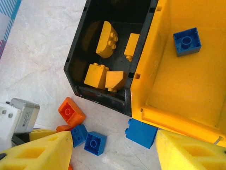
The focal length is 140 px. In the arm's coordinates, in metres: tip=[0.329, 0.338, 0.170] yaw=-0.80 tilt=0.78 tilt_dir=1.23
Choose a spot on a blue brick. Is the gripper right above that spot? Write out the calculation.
Blue brick: pixel (141, 132)
Spot straight below the gripper: (147, 126)
Offset right in the picture ≈ -0.010 m
Offset up in the picture ≈ -0.009 m
Picture right, in the arm's axes = (cos(yaw), sin(yaw)) = (cos(-0.80), sin(-0.80)) = (0.697, -0.717)
Picture up, in the arm's axes = (-sin(yaw), cos(yaw)) = (0.717, 0.697)
Move = offset right × picture right + offset up × picture up = -0.010 × (0.697, -0.717) + (-0.009) × (0.717, 0.697) = (-0.013, 0.001) m
Target = tip + move = (0.329, 0.338) + (-0.013, 0.001) = (0.316, 0.339) m
Length of the move = √((-0.013)² + 0.001²) = 0.013 m
Lined up (within 0.02 m)? 0.013 < 0.02, so yes
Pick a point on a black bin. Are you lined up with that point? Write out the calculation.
Black bin: pixel (76, 60)
Spot straight below the gripper: (147, 126)
Offset right in the picture ≈ -0.104 m
Offset up in the picture ≈ 0.107 m
Picture right, in the arm's axes = (cos(yaw), sin(yaw)) = (cos(-0.80), sin(-0.80)) = (0.697, -0.717)
Picture up, in the arm's axes = (-sin(yaw), cos(yaw)) = (0.717, 0.697)
Move = offset right × picture right + offset up × picture up = -0.104 × (0.697, -0.717) + 0.107 × (0.717, 0.697) = (0.004, 0.149) m
Target = tip + move = (0.329, 0.338) + (0.004, 0.149) = (0.333, 0.487) m
Length of the move = √(0.004² + 0.149²) = 0.149 m
Lined up (within 0.02 m)? 0.149 ≥ 0.02, so no
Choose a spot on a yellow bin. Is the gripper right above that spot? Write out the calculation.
Yellow bin: pixel (166, 81)
Spot straight below the gripper: (147, 126)
Offset right in the picture ≈ 0.031 m
Offset up in the picture ≈ 0.069 m
Picture right, in the arm's axes = (cos(yaw), sin(yaw)) = (cos(-0.80), sin(-0.80)) = (0.697, -0.717)
Picture up, in the arm's axes = (-sin(yaw), cos(yaw)) = (0.717, 0.697)
Move = offset right × picture right + offset up × picture up = 0.031 × (0.697, -0.717) + 0.069 × (0.717, 0.697) = (0.071, 0.026) m
Target = tip + move = (0.329, 0.338) + (0.071, 0.026) = (0.400, 0.364) m
Length of the move = √(0.071² + 0.026²) = 0.076 m
Lined up (within 0.02 m)? 0.076 ≥ 0.02, so no
